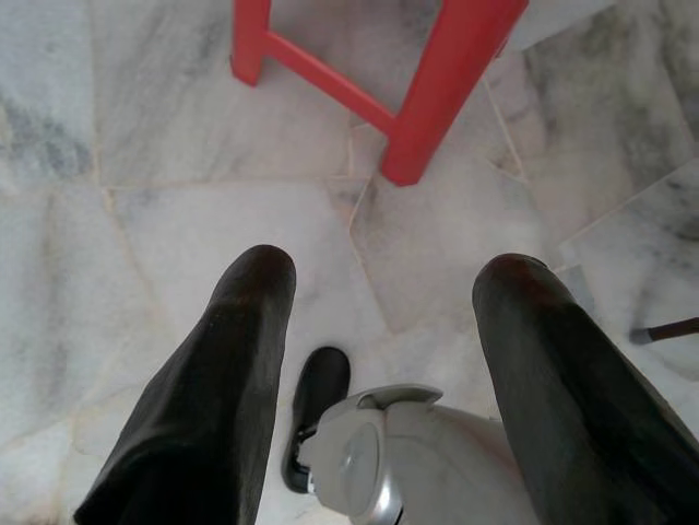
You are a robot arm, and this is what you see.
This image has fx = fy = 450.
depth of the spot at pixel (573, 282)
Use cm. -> 73
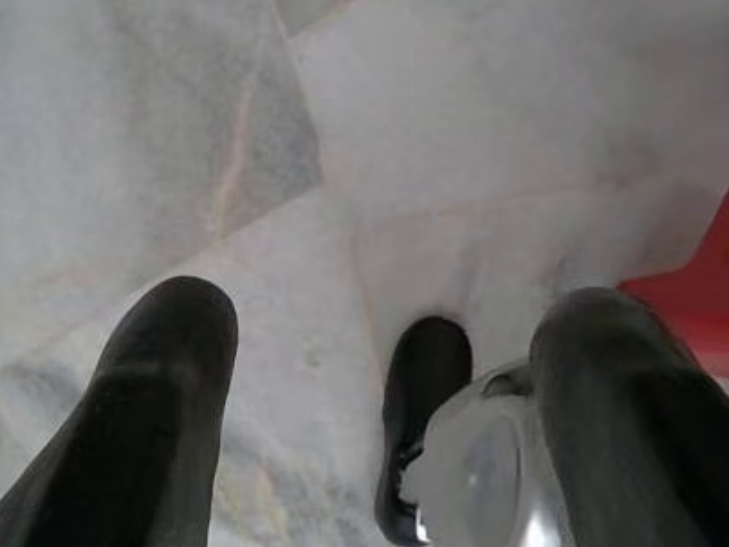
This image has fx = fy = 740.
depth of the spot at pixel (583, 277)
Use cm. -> 66
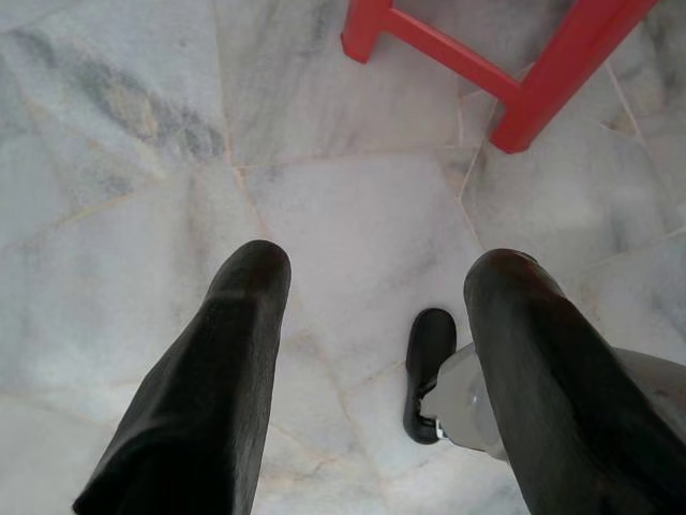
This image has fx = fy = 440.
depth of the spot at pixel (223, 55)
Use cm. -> 70
